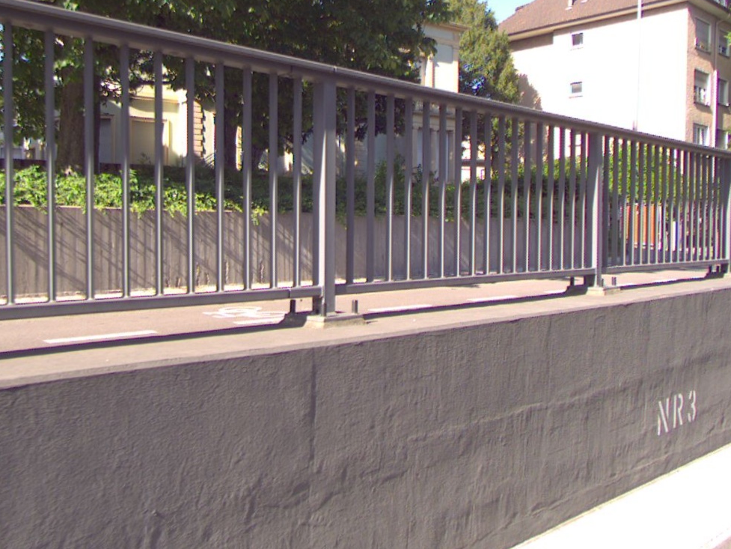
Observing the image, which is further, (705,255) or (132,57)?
(705,255)

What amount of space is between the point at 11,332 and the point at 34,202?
1.98m

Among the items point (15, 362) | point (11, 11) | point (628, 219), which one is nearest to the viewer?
point (11, 11)

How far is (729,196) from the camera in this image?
6609mm

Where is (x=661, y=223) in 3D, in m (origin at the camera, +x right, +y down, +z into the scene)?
(2.02, -0.35, 5.49)

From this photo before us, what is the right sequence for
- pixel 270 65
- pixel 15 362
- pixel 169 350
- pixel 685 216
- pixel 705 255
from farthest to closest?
pixel 705 255, pixel 685 216, pixel 169 350, pixel 15 362, pixel 270 65

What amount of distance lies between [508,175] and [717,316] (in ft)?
7.30

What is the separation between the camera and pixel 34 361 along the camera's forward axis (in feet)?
16.1

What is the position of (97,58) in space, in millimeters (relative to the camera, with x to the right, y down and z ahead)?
(-848, -657, 2238)

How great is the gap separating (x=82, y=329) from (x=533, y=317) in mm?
4187

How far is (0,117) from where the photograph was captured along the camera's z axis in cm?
1354

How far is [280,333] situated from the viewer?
6.48m

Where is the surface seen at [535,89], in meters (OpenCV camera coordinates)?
(10.46, -11.28, 48.51)

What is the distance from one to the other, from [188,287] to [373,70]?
1233 mm

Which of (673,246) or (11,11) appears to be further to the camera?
(673,246)

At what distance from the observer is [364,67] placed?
3085mm

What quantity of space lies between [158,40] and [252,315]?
5.32 metres

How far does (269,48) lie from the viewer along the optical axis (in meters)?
2.69

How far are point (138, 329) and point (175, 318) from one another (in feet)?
2.28

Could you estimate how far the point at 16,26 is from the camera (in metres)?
2.03

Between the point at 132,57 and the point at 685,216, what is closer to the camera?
the point at 132,57

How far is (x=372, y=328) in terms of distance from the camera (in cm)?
698

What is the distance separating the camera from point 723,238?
6409 millimetres
